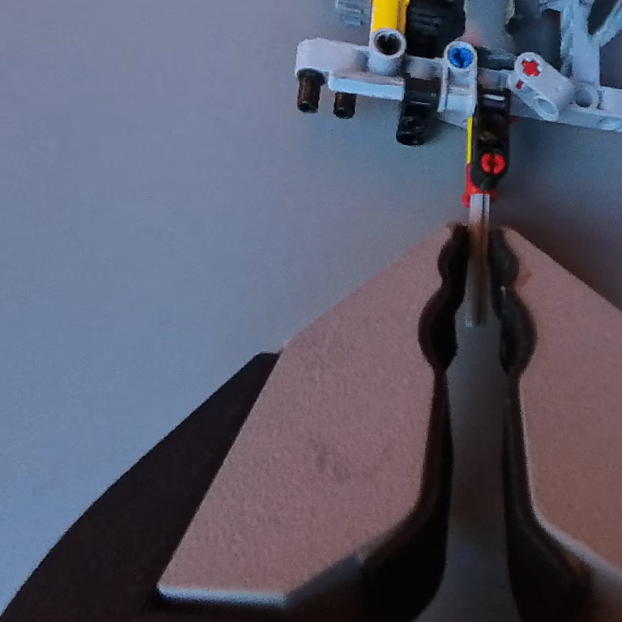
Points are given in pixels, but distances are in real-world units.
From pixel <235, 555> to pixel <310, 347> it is 0.03 m.
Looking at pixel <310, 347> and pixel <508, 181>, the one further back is pixel <508, 181>.
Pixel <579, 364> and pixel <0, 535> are 0.12 m apart.
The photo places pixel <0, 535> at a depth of 0.14 m.
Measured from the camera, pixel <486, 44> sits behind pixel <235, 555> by 0.07 m.
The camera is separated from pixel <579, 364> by 0.09 m.
